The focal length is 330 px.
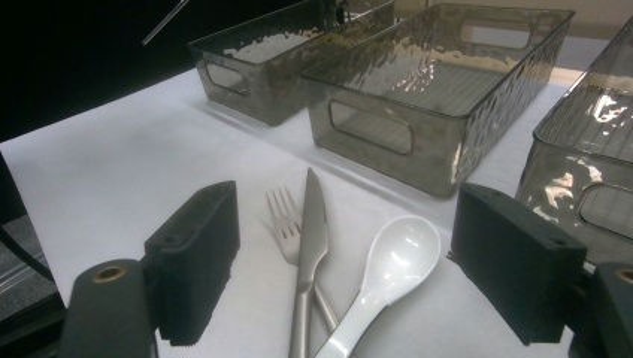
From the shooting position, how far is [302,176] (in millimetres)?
305

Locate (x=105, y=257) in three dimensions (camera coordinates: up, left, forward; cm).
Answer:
(-6.2, 16.7, 25.5)

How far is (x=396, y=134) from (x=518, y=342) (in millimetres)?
207

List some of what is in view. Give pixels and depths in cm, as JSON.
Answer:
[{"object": "knife", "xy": [311, 246], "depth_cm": 22.7}]

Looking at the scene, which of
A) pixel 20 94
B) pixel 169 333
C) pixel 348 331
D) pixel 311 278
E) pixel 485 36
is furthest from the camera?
pixel 20 94

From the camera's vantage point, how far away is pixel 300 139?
35.3 centimetres

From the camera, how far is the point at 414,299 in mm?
199

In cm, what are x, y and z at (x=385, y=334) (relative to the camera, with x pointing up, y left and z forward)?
(-8.9, -4.0, 18.5)

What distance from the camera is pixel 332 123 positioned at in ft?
0.98

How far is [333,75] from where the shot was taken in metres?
0.33

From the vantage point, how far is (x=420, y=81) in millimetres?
420

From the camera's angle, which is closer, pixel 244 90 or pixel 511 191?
pixel 511 191

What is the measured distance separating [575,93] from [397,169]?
0.14 meters

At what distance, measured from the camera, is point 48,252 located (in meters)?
0.27

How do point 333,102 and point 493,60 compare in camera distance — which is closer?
point 333,102

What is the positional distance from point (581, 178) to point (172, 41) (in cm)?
96.7

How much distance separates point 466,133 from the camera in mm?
218

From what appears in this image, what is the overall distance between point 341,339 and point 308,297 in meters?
0.04
